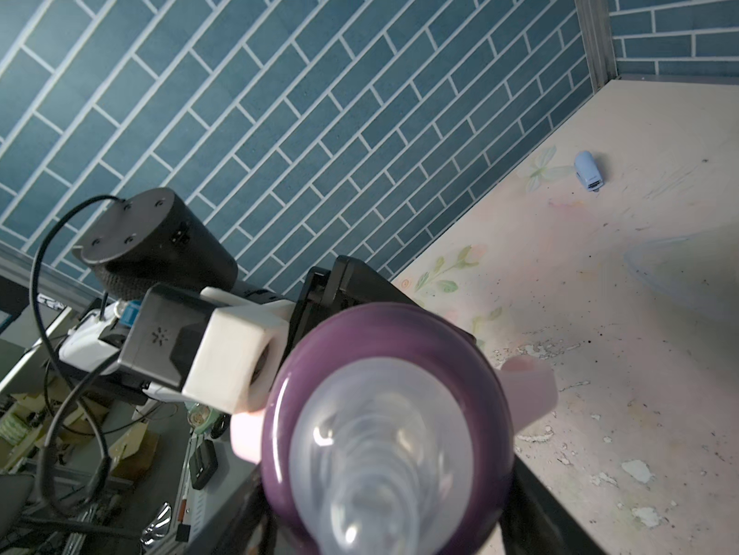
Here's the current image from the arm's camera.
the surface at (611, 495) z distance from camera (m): 0.29
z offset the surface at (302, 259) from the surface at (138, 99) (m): 0.19
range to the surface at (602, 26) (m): 0.57
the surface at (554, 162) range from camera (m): 0.57
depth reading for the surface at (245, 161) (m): 0.56
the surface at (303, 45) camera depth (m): 0.50
